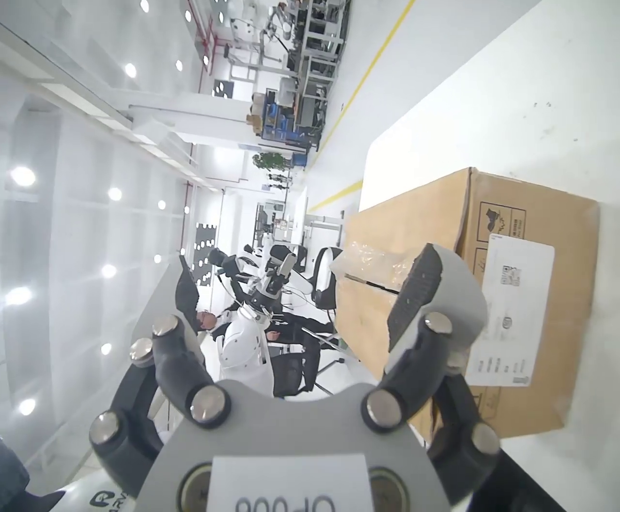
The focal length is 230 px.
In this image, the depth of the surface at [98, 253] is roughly 13.5 feet.
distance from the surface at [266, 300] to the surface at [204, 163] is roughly 24.5 feet
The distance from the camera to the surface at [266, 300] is 1.7 feet.
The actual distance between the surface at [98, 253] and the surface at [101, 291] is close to 2.4 feet.
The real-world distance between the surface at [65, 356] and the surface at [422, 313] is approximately 18.1 feet.
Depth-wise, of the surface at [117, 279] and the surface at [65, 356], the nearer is the surface at [65, 356].
